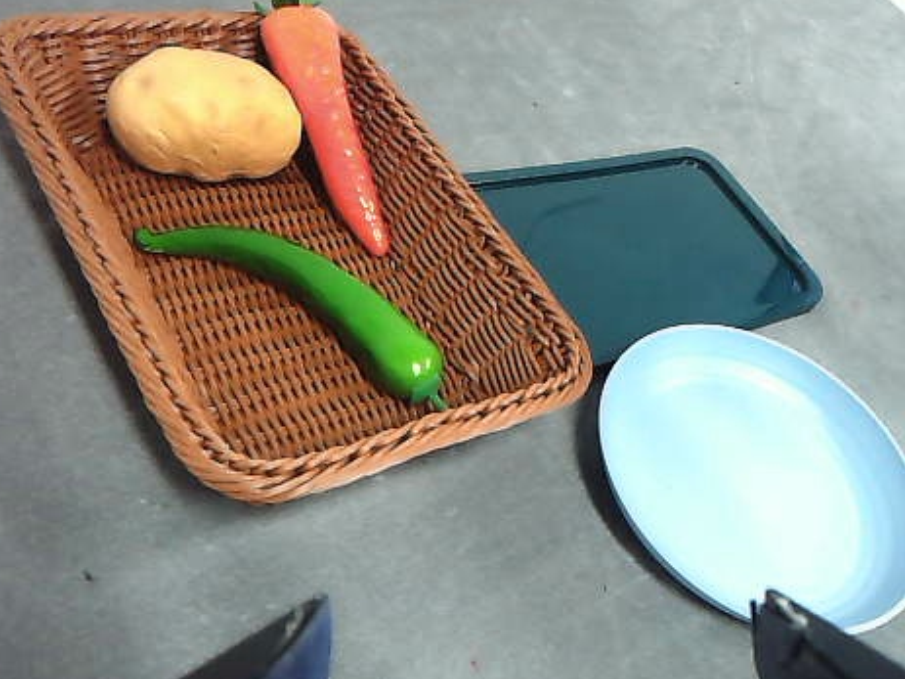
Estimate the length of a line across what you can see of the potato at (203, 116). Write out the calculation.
True size ≈ 6.2 cm
Edge pixels: (198, 178), (210, 51)
Size in the image = √((210 - 198)² + (178 - 51)²) = 128 px
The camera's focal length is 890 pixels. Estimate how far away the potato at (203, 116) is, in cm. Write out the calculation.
Depth = focal length × true size / size in the image = 890 × 6.2 / 128 = 43.1 cm
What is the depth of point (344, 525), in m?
0.396
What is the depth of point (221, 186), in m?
0.480
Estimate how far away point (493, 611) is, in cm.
39.7
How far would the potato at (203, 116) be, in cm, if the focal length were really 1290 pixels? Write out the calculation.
Depth = focal length × true size / size in the image = 1290 × 6.2 / 128 = 62.5 cm
